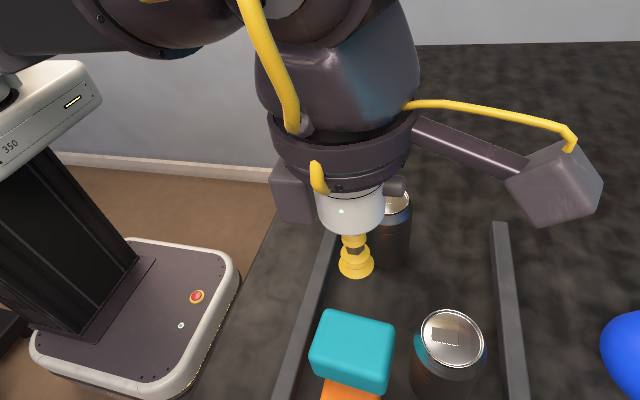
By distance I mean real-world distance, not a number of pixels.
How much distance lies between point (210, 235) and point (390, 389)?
1371 mm

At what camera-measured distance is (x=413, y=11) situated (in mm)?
1132

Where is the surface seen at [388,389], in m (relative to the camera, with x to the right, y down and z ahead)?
(0.079, 0.220, 0.406)

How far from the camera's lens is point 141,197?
190.3cm

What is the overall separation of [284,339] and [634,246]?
1.668 ft

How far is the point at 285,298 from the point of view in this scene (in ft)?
1.66

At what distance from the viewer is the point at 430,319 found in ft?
1.11

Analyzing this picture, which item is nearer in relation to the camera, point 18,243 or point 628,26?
point 18,243

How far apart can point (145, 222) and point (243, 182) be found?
523mm

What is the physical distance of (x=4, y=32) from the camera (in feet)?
0.79

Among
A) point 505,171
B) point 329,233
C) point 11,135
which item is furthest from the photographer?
point 11,135

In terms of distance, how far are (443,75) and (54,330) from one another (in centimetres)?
136.2

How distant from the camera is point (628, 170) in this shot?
1.973 ft

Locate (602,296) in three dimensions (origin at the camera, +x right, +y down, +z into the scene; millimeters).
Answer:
(365, 125, 453)

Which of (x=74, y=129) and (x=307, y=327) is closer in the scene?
(x=307, y=327)

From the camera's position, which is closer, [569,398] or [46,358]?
[569,398]

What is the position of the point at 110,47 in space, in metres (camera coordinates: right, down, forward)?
(-0.107, -0.078, 0.179)

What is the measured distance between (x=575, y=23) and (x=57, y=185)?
1.55 metres

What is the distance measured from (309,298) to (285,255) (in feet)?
0.36

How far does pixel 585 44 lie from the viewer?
0.94 meters

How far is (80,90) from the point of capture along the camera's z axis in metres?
0.73

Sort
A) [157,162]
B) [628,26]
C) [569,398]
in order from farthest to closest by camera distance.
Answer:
[157,162] → [628,26] → [569,398]

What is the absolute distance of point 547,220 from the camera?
0.435ft
